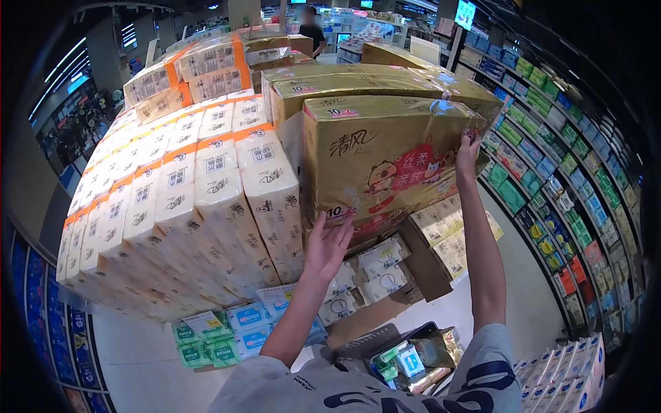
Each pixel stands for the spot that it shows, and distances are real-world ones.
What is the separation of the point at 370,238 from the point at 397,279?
0.718 feet

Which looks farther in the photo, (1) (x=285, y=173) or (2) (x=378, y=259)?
(2) (x=378, y=259)

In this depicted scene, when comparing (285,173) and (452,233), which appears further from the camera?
(452,233)

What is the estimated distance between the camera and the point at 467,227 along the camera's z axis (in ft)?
1.20

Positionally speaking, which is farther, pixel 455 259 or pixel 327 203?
pixel 455 259

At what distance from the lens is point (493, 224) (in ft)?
2.54

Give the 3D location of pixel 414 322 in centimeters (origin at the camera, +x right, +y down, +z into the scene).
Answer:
(61.2, 84.2, 134.7)

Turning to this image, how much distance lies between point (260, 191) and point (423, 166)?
33.8 cm

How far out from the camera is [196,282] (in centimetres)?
45.6

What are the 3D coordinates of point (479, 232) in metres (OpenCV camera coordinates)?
(0.278, 0.043, 0.333)

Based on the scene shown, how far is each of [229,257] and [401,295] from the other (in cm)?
80.0

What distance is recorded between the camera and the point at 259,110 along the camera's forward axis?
0.49m

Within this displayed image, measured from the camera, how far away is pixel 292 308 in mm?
359

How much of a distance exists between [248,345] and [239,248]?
516mm

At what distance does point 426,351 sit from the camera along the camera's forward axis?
0.88 m

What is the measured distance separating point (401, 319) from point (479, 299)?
132.0cm

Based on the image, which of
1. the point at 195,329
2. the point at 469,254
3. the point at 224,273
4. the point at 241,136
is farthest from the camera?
the point at 195,329

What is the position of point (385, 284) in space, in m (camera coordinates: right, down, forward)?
(0.208, 0.295, 0.797)

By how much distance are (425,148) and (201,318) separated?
2.982 feet

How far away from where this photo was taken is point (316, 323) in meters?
0.74

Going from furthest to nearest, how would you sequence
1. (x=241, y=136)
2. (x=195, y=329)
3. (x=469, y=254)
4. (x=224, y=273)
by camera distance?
(x=195, y=329)
(x=224, y=273)
(x=241, y=136)
(x=469, y=254)

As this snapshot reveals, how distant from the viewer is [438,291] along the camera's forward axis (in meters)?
0.70

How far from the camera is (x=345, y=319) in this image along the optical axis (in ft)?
2.82
